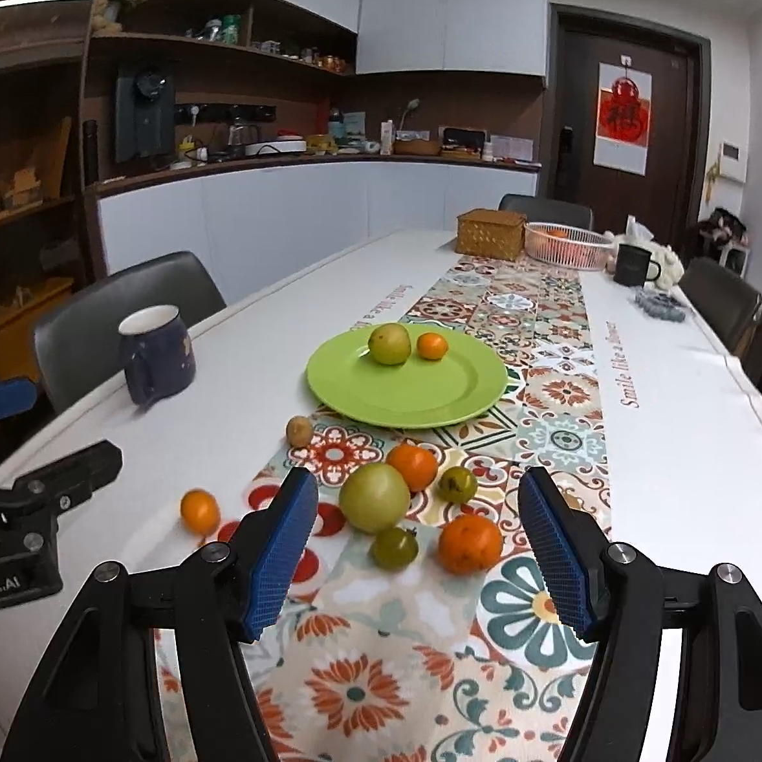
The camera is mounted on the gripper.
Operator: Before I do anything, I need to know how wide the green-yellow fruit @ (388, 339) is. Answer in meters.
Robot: About 0.047 m.
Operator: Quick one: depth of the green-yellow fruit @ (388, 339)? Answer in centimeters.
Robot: Around 44.0 cm.
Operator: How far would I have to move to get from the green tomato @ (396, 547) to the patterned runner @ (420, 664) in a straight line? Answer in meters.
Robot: About 0.079 m.
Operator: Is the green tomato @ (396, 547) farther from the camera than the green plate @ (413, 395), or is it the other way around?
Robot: That would be the green plate.
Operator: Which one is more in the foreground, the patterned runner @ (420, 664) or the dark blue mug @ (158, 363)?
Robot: The patterned runner.
